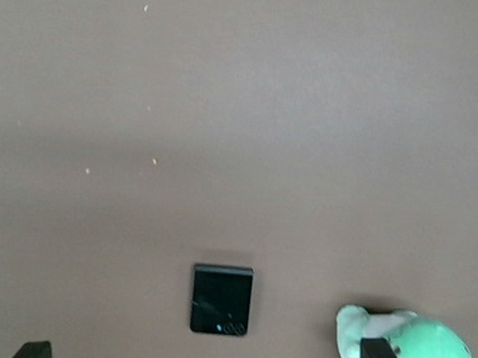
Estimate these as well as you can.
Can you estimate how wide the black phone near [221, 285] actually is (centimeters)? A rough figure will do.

7 cm

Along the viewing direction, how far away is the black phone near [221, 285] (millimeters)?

632 mm

